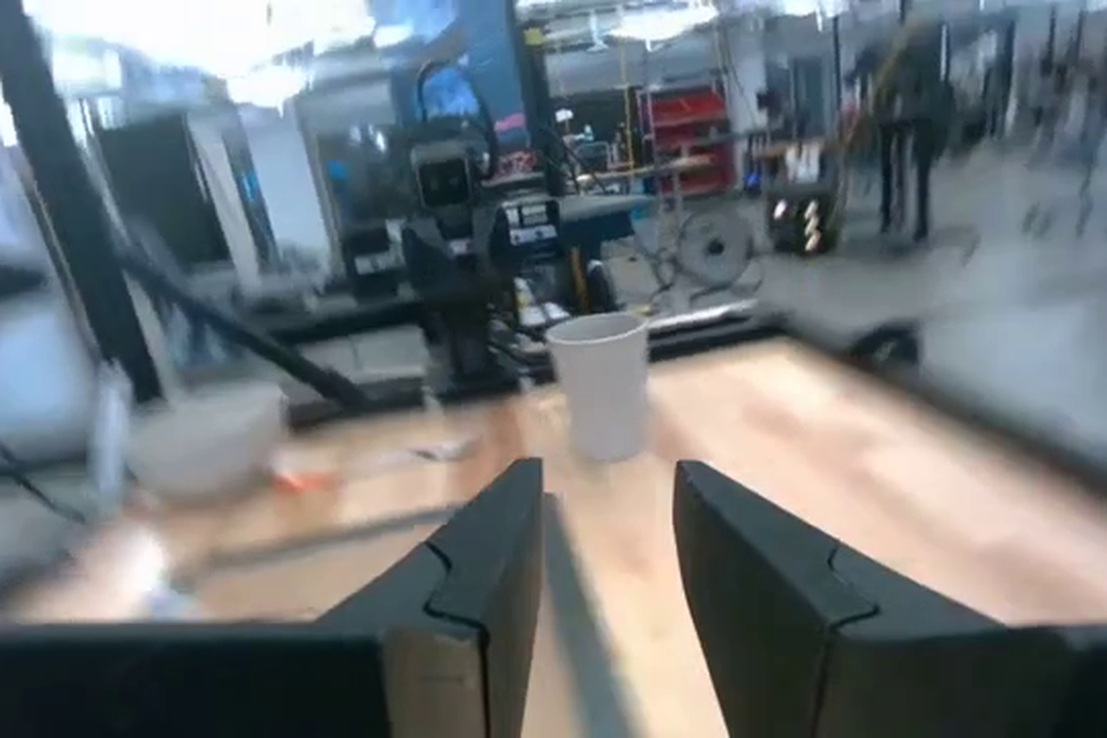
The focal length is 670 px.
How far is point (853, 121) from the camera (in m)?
4.394
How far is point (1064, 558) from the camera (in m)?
0.352
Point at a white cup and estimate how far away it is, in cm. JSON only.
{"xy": [583, 351], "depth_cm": 51.7}
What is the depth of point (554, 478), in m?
0.543
